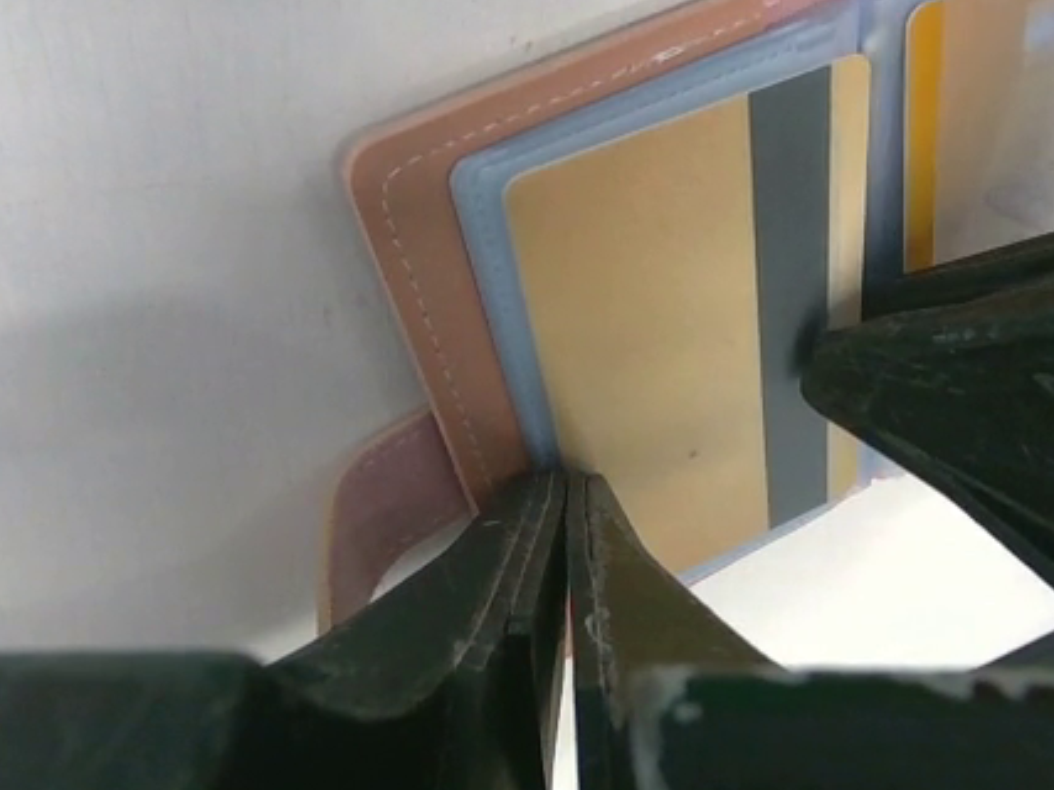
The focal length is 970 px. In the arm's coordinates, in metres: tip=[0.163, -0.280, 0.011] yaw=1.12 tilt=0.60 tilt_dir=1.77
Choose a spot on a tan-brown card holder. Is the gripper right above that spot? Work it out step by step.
Tan-brown card holder: pixel (420, 245)
Spot straight below the gripper: (556, 477)
Error right in the picture ≈ -0.020 m
Error up in the picture ≈ 0.045 m
Picture right, in the arm's axes = (cos(yaw), sin(yaw)) = (cos(1.12), sin(1.12)) = (0.436, 0.900)
Picture up, in the arm's axes = (-sin(yaw), cos(yaw)) = (-0.900, 0.436)
Move = error right × picture right + error up × picture up = -0.020 × (0.436, 0.900) + 0.045 × (-0.900, 0.436) = (-0.049, 0.002) m
New position = tip + move = (0.163, -0.280) + (-0.049, 0.002) = (0.114, -0.278) m
Distance to move = √((-0.049)² + 0.002²) = 0.049 m
Lined up (within 0.02 m)? 0.049 ≥ 0.02, so no
